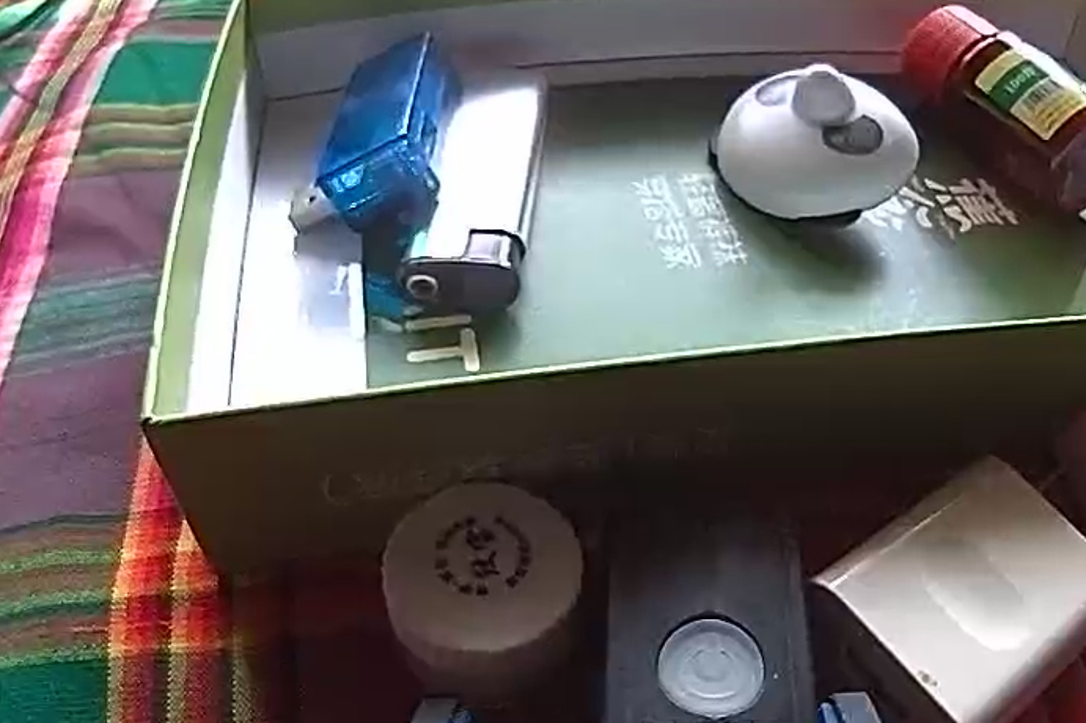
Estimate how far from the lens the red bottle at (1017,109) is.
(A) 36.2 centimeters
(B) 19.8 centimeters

B

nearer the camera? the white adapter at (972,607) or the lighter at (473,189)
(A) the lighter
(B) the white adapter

B

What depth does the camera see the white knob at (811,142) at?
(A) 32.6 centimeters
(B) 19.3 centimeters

B

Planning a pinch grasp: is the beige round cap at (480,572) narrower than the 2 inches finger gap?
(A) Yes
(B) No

A

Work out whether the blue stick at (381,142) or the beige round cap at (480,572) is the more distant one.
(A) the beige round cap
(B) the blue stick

B

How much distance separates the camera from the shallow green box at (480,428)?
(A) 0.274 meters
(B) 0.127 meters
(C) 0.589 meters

B

